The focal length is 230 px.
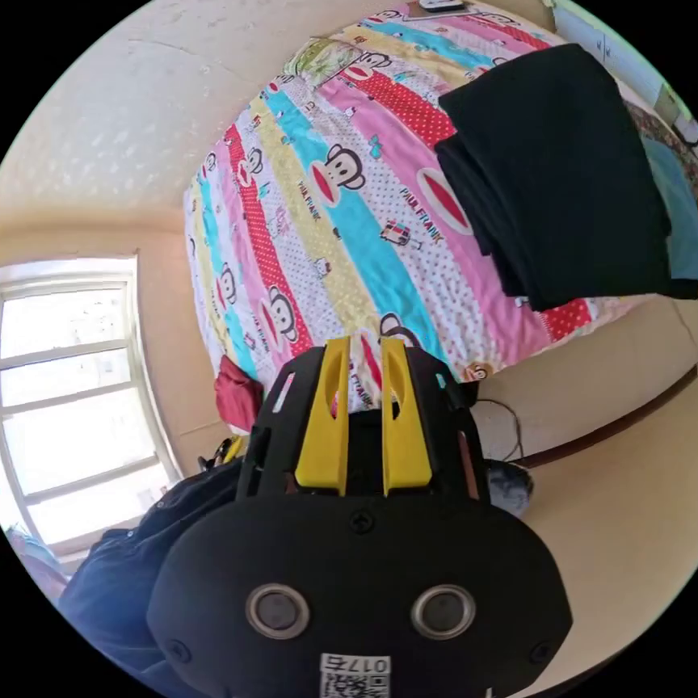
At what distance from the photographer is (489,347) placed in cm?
42.4

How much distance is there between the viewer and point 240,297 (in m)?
0.857

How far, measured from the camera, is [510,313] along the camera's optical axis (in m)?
0.389

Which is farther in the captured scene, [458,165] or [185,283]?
[185,283]

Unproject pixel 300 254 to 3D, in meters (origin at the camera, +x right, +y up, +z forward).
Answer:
(-0.149, 0.289, 0.647)

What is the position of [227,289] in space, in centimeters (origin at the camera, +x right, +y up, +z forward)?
(-54.4, 26.2, 90.7)

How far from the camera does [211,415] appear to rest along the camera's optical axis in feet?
4.676

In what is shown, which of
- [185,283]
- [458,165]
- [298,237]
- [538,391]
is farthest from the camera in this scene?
[185,283]

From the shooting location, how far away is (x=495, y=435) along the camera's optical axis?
3.218 ft

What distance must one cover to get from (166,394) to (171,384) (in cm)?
8.7

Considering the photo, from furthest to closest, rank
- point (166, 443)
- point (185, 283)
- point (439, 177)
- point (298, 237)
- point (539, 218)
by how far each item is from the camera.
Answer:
point (185, 283) > point (166, 443) > point (298, 237) > point (439, 177) > point (539, 218)

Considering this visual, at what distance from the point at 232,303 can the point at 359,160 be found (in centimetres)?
74.3

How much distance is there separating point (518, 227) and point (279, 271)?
666mm

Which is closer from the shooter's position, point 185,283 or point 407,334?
point 407,334

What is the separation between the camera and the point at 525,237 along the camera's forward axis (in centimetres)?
22.5

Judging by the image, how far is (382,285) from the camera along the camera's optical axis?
0.535 metres

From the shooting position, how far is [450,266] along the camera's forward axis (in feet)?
1.472

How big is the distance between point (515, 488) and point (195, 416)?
1.812 m

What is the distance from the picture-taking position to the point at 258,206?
0.735m

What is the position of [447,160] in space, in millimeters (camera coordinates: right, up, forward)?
(170, 334, 292)

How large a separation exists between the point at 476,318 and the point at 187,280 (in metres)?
2.081

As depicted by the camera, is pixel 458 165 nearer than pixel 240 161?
Yes

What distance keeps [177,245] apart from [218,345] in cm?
134.9
